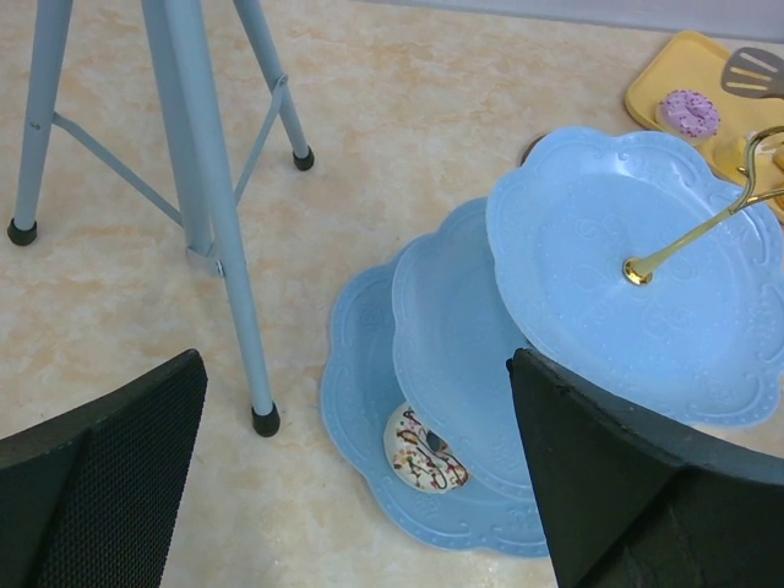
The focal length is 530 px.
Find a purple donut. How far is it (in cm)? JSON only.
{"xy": [690, 113], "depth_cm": 58.9}
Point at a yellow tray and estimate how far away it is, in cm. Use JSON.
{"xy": [686, 66], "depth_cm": 67.7}
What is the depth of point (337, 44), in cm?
58.5
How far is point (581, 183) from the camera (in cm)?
26.5
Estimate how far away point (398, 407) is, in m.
0.394
